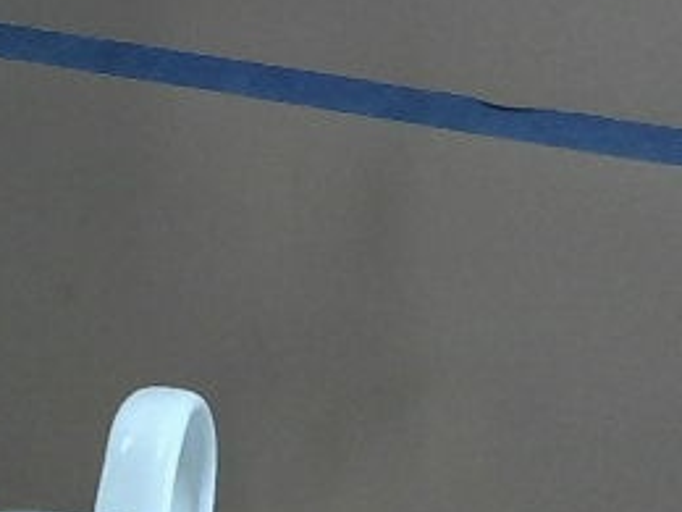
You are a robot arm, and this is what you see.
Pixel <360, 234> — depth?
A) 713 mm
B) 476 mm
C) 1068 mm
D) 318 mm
D
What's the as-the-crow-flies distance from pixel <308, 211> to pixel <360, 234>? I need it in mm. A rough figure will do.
15 mm
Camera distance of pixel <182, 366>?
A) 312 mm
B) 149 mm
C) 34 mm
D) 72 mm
A
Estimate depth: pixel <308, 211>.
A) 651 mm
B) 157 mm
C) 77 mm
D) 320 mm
D
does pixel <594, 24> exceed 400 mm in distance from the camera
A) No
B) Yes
A
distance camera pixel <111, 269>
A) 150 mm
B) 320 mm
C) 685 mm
B
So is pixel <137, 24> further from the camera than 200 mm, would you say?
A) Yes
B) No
A
